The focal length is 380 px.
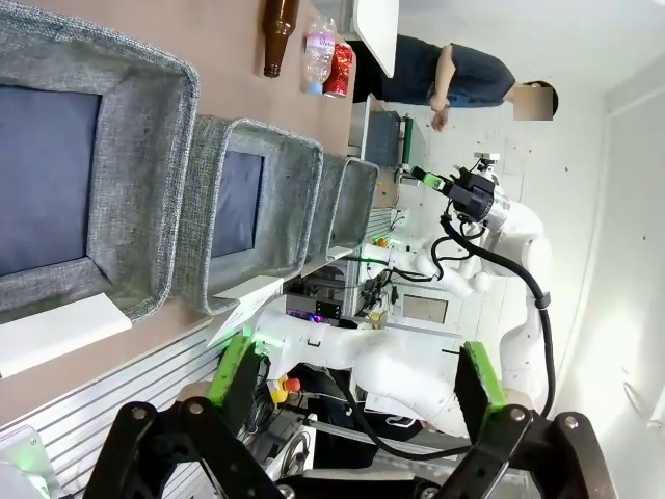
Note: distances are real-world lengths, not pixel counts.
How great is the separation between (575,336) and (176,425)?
11.230 feet

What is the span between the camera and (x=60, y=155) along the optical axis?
268mm

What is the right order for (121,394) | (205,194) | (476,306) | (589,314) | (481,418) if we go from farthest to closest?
1. (476,306)
2. (589,314)
3. (121,394)
4. (205,194)
5. (481,418)

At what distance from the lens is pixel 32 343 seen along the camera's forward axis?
7.86 inches

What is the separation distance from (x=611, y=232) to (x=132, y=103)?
3152mm

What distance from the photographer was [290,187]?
0.633m

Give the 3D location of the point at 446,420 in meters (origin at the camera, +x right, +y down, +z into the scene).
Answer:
(0.304, 0.441, 0.910)

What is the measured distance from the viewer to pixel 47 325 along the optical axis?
0.222m

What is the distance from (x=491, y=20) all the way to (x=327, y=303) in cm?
217.9

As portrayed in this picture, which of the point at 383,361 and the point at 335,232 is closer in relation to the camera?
the point at 383,361

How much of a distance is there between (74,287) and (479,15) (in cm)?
272.6

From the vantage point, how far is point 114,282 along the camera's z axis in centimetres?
33.3

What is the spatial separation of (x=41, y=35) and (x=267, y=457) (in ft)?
3.564

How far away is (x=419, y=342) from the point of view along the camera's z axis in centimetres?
192.2

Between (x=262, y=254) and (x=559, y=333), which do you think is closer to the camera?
(x=262, y=254)

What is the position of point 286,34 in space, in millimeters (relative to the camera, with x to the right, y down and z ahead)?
(-74, -353, 531)

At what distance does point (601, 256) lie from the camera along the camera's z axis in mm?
2492

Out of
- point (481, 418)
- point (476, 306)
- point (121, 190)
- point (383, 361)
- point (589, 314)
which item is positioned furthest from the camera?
point (476, 306)

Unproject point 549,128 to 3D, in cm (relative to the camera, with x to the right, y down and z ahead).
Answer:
(179.8, -105.0, 265.0)

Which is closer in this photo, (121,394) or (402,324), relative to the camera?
(121,394)

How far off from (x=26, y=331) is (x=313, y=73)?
0.679 m

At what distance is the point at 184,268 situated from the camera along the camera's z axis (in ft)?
1.266

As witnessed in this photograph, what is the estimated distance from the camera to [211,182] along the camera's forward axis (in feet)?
1.167
